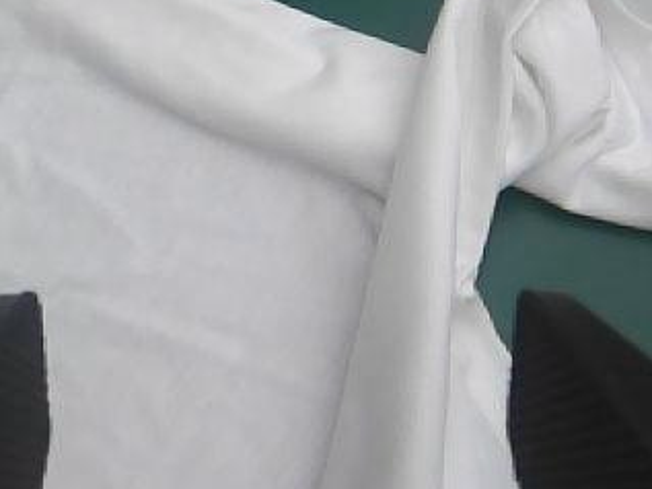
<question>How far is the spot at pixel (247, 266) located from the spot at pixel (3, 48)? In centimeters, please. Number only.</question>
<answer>16.0</answer>
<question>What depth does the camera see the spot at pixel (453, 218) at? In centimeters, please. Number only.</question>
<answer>39.6</answer>
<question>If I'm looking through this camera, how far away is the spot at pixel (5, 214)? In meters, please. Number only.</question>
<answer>0.438</answer>
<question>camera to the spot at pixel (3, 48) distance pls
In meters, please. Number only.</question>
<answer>0.463</answer>
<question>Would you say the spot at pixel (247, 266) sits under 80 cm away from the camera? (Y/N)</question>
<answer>Y</answer>
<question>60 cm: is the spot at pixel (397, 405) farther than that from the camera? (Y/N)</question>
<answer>N</answer>
